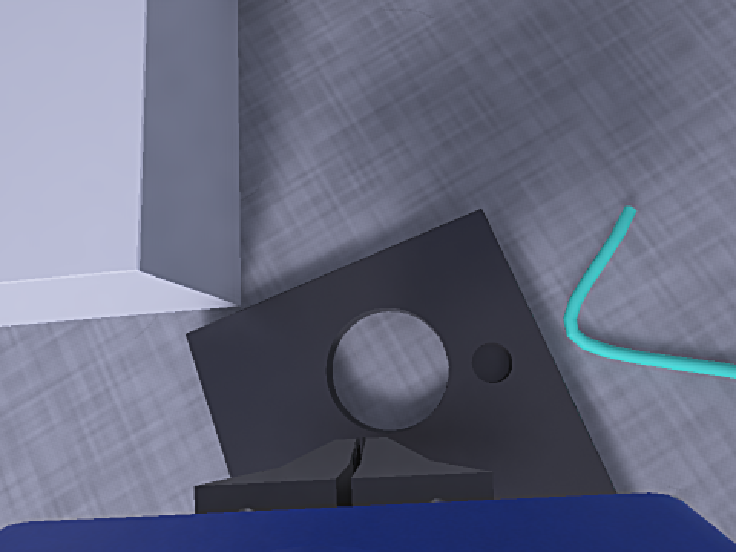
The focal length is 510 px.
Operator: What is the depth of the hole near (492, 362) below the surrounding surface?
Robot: 0.01 metres
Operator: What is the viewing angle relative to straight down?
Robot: 14 degrees
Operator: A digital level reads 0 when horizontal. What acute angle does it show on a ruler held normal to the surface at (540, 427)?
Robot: 90 degrees
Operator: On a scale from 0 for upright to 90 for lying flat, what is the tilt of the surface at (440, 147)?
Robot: 90 degrees
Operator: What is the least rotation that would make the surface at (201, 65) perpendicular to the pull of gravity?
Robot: 90 degrees
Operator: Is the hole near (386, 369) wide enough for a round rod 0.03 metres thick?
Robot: yes
